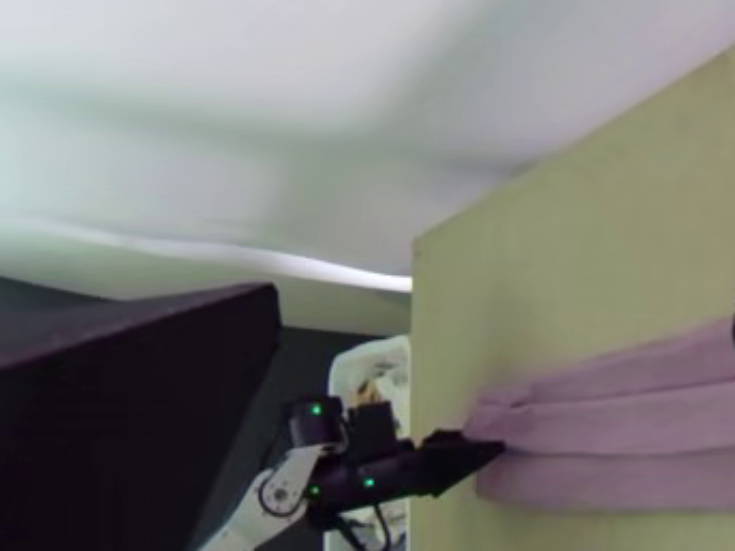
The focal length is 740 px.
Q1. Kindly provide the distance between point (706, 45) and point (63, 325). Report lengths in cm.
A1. 69.0 centimetres

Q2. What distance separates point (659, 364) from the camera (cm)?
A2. 53.2 centimetres

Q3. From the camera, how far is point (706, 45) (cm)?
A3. 62.4 centimetres

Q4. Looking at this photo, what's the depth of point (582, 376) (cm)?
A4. 62.7 centimetres

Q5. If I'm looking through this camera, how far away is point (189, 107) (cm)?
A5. 81.9 centimetres

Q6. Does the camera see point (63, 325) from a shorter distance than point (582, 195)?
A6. yes

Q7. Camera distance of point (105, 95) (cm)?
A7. 79.4 centimetres

